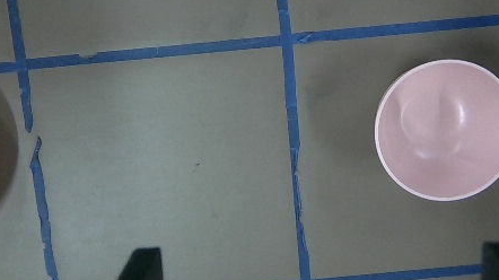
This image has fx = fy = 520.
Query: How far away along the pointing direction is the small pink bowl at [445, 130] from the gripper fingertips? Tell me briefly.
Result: 0.327 m forward.
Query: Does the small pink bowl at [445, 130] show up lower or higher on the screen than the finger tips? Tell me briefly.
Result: In the frame, the small pink bowl at [445, 130] appears higher than the finger tips.
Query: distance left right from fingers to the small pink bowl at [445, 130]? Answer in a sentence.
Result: I'd say 0.139 m to the right.
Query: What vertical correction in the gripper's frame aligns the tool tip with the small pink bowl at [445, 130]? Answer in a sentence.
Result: Move the gripper 0.034 m down.
